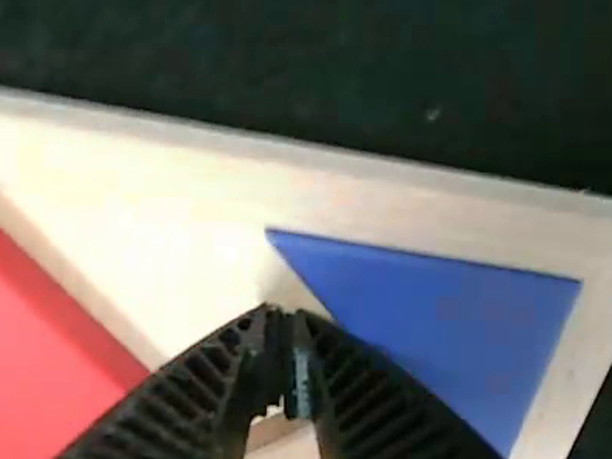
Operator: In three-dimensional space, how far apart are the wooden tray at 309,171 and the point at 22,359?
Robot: 6.4cm.
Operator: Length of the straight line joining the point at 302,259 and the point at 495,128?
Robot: 3.7cm.
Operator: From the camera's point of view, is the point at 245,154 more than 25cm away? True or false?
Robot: False.
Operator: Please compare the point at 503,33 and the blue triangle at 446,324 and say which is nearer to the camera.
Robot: The point at 503,33.
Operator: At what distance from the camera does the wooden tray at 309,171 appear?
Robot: 10.7cm.
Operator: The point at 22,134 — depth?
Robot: 10.9cm.
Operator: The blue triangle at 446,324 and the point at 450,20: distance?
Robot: 5.0cm.
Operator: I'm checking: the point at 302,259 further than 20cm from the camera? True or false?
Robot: False.
